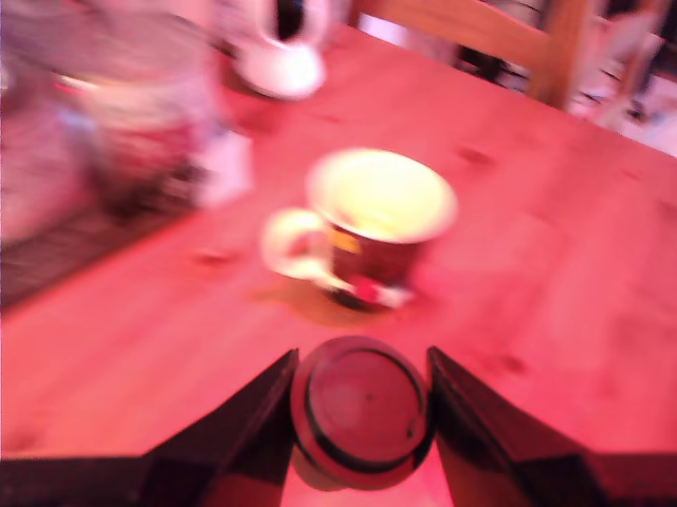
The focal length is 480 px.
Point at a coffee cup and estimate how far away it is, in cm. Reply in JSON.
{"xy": [379, 205], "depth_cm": 33.2}
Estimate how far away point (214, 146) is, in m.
0.340
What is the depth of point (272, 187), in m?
0.401
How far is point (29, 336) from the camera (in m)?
0.286
